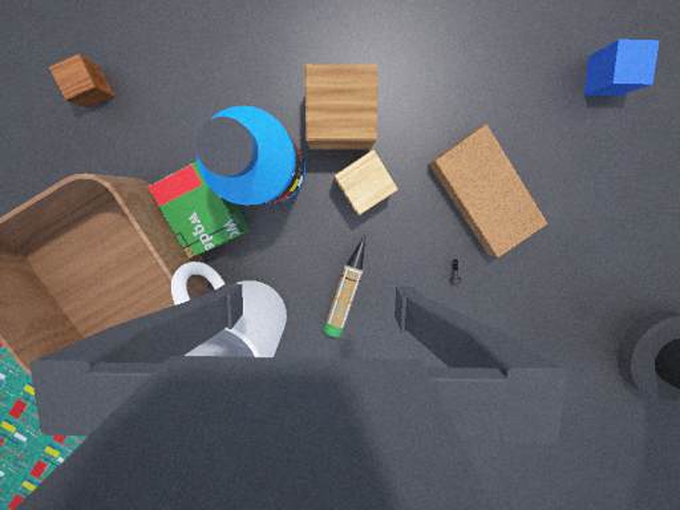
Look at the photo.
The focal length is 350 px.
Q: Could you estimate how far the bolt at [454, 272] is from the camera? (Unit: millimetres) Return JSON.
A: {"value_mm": 333}
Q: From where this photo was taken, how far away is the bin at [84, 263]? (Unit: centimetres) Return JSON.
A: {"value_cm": 32.9}
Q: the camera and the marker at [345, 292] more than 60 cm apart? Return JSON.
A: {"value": false}
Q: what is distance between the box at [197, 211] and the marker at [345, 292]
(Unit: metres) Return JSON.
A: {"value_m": 0.148}
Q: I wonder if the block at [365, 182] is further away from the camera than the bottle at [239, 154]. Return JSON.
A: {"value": true}
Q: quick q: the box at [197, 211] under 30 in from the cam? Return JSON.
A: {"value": true}
